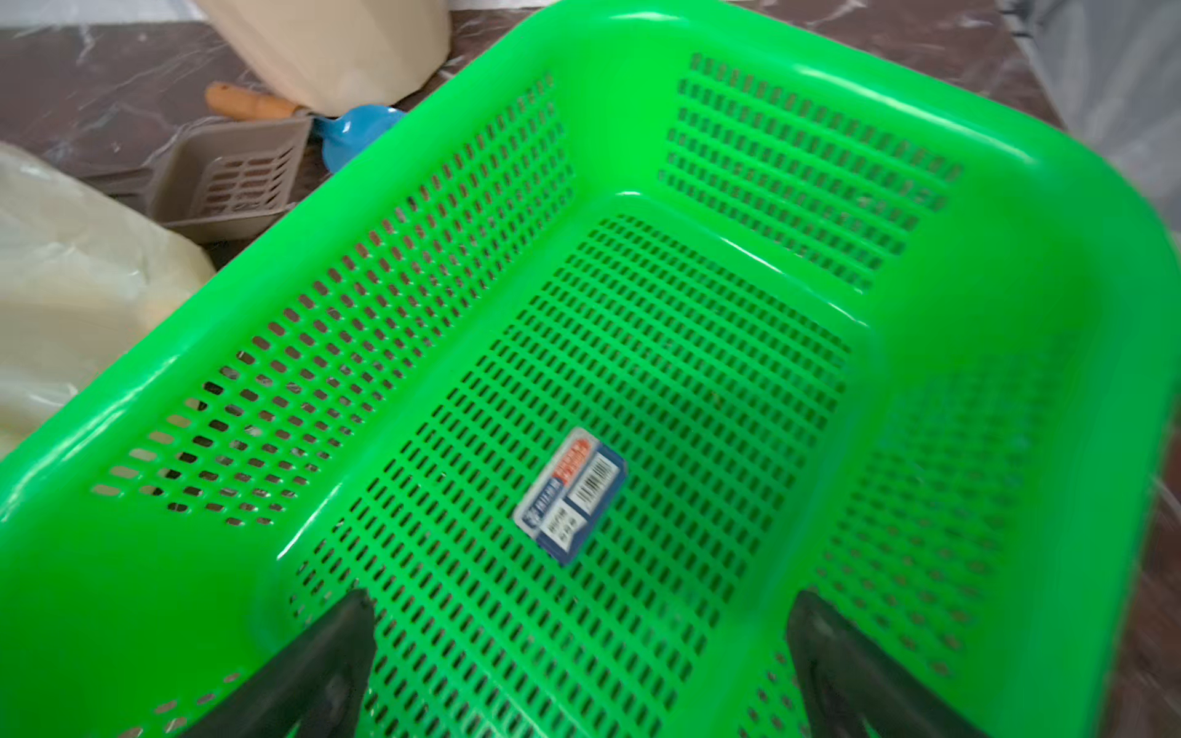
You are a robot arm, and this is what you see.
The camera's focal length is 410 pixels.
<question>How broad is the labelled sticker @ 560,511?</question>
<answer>3.6 cm.</answer>
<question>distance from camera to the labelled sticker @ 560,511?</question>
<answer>20.1 cm.</answer>
